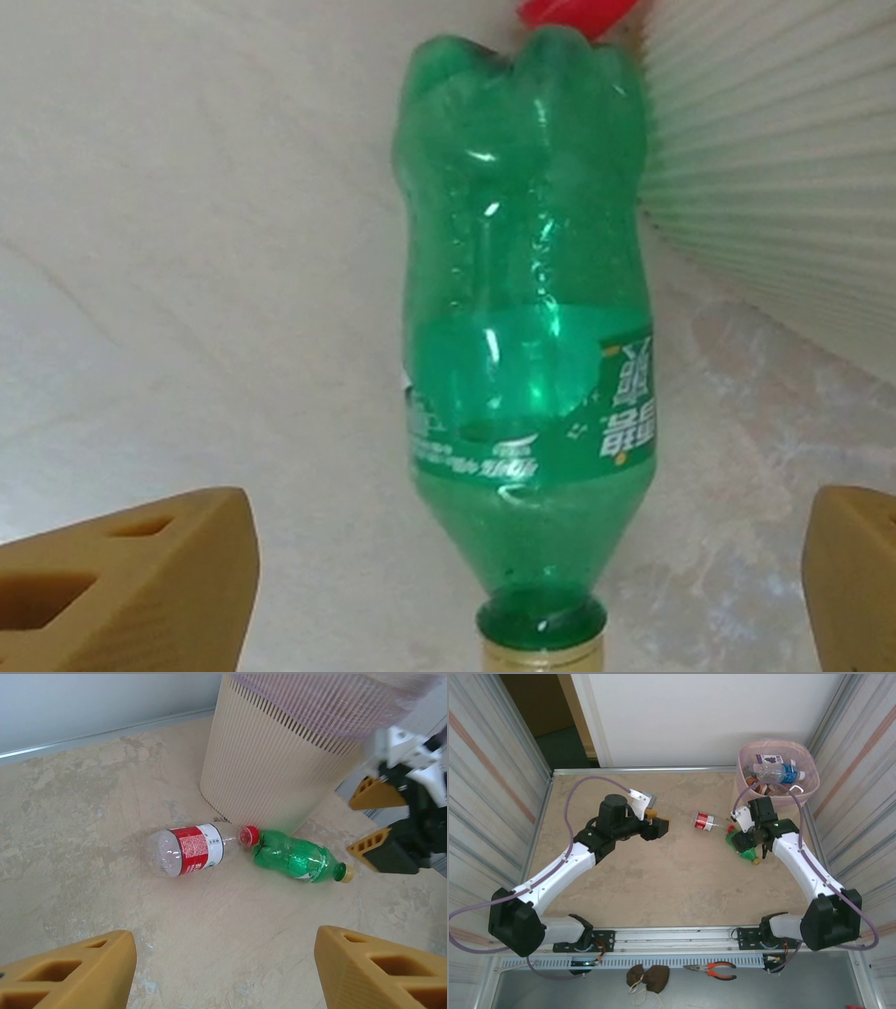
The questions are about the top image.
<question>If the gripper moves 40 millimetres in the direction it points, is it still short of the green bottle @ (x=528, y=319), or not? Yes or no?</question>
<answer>yes</answer>
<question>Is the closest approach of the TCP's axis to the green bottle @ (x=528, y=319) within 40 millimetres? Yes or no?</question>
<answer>yes</answer>
